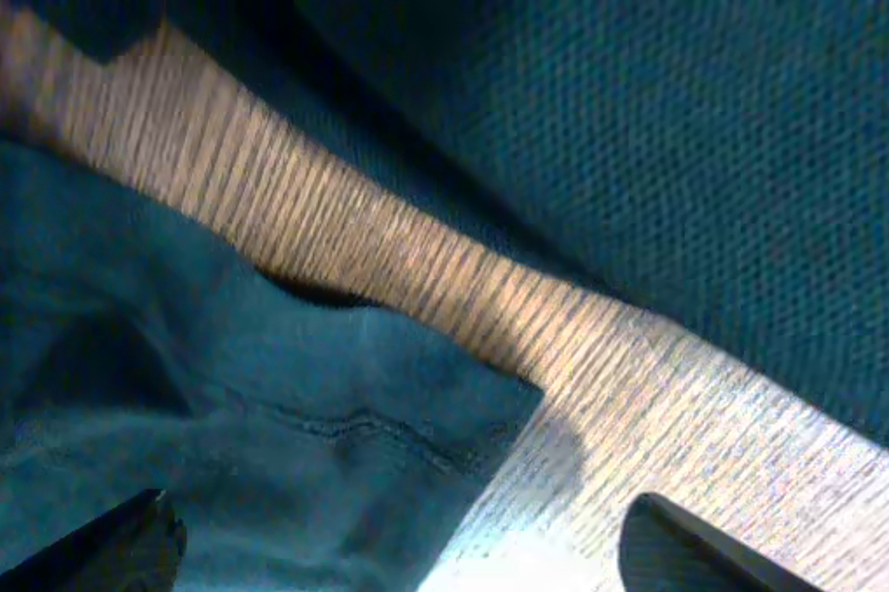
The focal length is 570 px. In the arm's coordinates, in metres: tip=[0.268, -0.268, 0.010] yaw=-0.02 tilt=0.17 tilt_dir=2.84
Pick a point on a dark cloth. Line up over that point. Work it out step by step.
Dark cloth: at (88, 367)
Where the gripper would land: (412, 465)
Error right in the picture ≈ -0.060 m
Error up in the picture ≈ 0.019 m
Picture right, in the arm's axes = (cos(yaw), sin(yaw)) = (cos(-0.02), sin(-0.02)) = (1.000, -0.020)
Picture up, in the arm's axes = (-sin(yaw), cos(yaw)) = (0.020, 1.000)
Move = error right × picture right + error up × picture up = -0.060 × (1.000, -0.020) + 0.019 × (0.020, 1.000) = (-0.060, 0.020) m
Goal = tip + move = (0.268, -0.268) + (-0.060, 0.020) = (0.208, -0.248) m
Distance to move = √((-0.060)² + 0.020²) = 0.063 m
Lined up before the move (within 0.02 m)? 0.063 ≥ 0.02, so no
